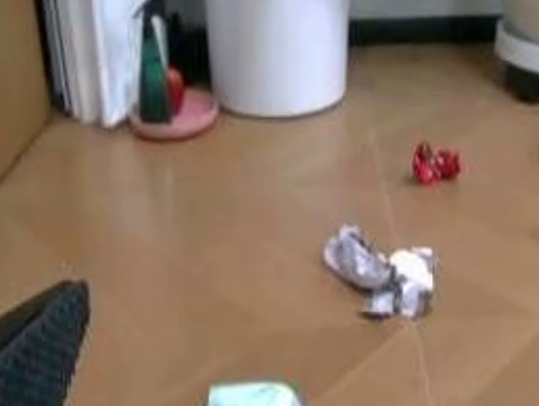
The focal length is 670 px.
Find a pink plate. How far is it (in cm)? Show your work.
Location: (199, 107)
Edges: (137, 135), (214, 102)
Span in the image = √((214 - 137)² + (135 - 102)²) = 84 px
True span ≈ 20.6 cm
Distance from the camera = focal length × true span / span in the image = 670 × 20.6 / 84 = 164.3 cm
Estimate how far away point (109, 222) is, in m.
1.244
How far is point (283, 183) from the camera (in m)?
1.345
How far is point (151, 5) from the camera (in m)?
1.489
